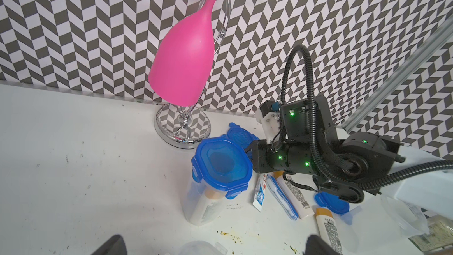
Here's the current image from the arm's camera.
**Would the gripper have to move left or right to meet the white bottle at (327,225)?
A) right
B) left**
A)

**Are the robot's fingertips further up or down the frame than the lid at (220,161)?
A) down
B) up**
A)

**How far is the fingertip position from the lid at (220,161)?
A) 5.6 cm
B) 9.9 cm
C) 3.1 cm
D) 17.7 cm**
D)

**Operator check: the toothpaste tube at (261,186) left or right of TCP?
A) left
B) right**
B)

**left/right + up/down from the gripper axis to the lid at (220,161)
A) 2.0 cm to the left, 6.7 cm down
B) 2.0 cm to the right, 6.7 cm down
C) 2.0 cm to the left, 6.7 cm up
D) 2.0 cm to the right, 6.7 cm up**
B)

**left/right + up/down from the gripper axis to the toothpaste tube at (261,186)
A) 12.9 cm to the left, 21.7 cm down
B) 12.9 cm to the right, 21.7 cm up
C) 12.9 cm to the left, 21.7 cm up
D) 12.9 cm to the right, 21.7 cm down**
D)

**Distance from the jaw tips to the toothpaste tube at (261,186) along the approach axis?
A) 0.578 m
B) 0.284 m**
B)

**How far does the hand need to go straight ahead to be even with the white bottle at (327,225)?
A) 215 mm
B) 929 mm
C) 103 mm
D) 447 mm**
A)

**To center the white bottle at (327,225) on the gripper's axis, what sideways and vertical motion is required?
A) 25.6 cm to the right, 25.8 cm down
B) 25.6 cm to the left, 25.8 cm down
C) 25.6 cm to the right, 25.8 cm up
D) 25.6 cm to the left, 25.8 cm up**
A)

